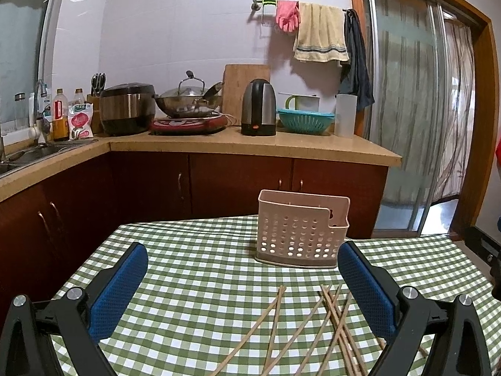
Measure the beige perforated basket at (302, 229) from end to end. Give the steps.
Physical size ≈ 15.6 cm
Edge pixels: (298, 267), (305, 193)
Size in pixels = sqrt((305 - 298)^2 + (267 - 193)^2) = 74 px
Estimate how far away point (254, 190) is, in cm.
81.0
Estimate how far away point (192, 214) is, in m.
0.87
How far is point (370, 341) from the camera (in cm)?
25.7
